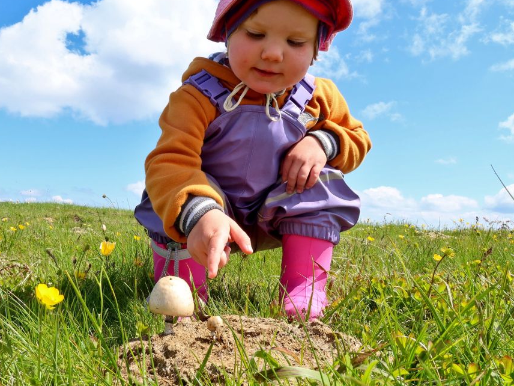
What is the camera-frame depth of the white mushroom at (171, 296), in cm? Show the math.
Edges: (148, 299), (193, 299)
Actual size across the line of sight ≈ 4.5 cm
Apparent size = 193 - 148 = 45 px
Focal length ≈ 550 px
Distance = focal length * actual size / apparent size = 550 * 4.5 / 45 = 55.0 cm
